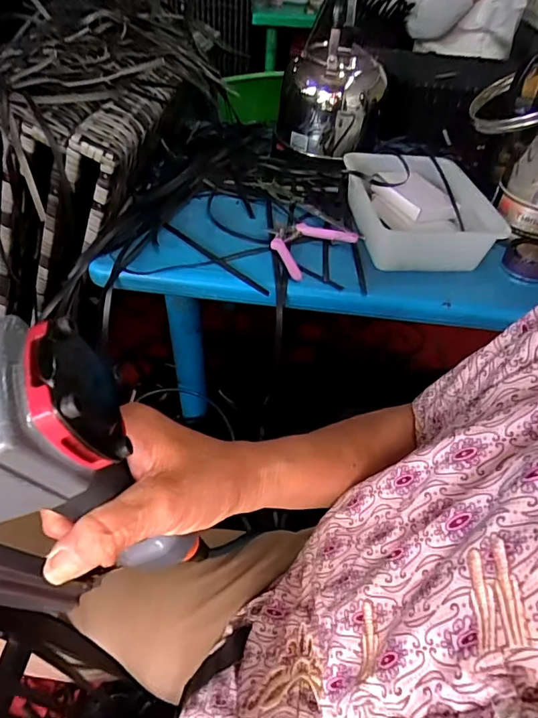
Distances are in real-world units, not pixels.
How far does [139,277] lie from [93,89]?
0.293 m

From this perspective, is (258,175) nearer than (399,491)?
No

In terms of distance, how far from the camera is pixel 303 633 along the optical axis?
280 millimetres

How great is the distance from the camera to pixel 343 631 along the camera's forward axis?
0.232 meters

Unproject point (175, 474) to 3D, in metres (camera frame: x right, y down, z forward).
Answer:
(-0.048, 0.060, 0.240)

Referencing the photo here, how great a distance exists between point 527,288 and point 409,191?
0.245m

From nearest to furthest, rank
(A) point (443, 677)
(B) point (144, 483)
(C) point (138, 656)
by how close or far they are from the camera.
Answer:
(A) point (443, 677), (B) point (144, 483), (C) point (138, 656)

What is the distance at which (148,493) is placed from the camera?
9.05 inches

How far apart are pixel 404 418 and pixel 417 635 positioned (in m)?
0.205

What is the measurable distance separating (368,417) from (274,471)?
5.52 inches

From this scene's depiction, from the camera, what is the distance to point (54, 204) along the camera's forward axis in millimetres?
698

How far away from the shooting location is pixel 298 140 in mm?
890

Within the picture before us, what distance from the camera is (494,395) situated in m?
0.253

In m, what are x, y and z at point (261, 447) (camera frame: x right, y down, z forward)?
(-0.005, 0.058, 0.305)

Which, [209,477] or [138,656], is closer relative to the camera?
[209,477]

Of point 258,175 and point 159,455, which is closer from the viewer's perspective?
point 159,455

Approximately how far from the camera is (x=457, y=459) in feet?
0.775

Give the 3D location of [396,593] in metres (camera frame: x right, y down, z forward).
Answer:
(0.062, 0.114, 0.225)

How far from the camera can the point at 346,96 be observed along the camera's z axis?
844 mm

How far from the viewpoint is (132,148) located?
667mm

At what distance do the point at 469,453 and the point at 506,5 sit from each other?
1.851 metres

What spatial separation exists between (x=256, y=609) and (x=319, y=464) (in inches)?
6.53

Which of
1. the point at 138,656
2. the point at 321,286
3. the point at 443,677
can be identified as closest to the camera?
the point at 443,677
